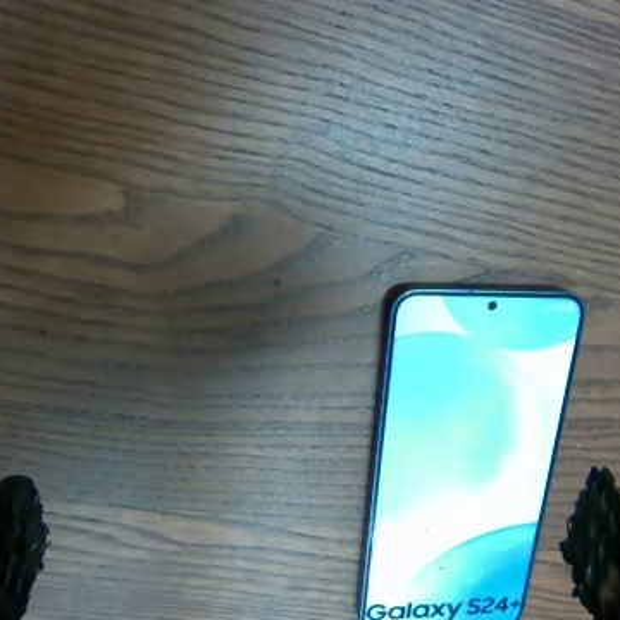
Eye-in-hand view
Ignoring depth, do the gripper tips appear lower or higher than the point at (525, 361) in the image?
Lower
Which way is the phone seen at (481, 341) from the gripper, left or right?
Right
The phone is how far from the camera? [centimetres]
20.7 centimeters
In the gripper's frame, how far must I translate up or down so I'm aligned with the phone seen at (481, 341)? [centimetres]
2.9 centimeters down
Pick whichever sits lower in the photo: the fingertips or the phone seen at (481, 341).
The fingertips
